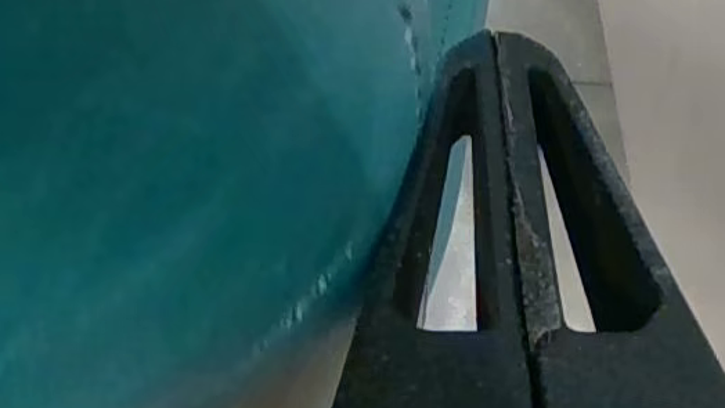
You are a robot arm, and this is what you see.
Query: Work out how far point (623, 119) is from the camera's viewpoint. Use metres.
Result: 1.061 metres.
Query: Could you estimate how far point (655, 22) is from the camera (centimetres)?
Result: 94.0 centimetres.
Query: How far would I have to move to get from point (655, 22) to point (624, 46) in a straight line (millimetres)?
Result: 134 millimetres.
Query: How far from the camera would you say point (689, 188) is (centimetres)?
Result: 78.4 centimetres.
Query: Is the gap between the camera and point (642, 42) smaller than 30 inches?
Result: No.
